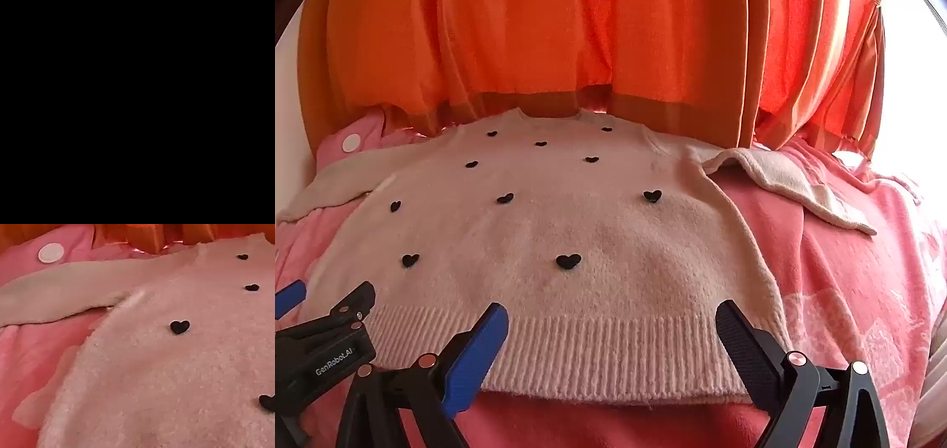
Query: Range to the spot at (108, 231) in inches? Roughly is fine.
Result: 20 inches
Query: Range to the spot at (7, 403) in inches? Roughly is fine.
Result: 9 inches
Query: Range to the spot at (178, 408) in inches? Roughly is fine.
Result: 7 inches
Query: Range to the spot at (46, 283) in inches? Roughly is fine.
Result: 18 inches
